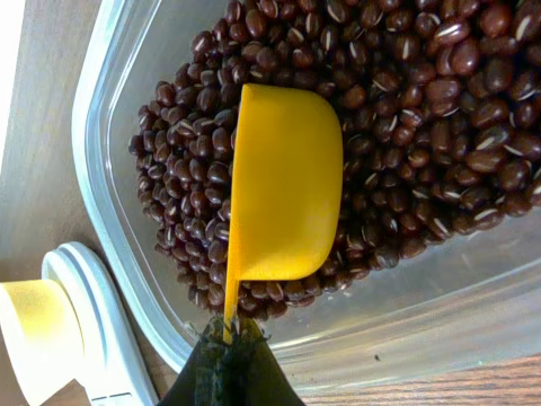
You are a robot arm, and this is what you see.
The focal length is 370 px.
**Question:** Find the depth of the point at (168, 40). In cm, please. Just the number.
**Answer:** 11.9

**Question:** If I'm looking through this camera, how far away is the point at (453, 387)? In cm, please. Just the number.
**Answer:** 13.6

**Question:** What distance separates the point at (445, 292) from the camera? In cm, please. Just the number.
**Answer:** 13.2

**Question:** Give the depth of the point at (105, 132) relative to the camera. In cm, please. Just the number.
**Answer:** 13.9

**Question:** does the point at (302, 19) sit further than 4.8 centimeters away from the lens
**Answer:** Yes.

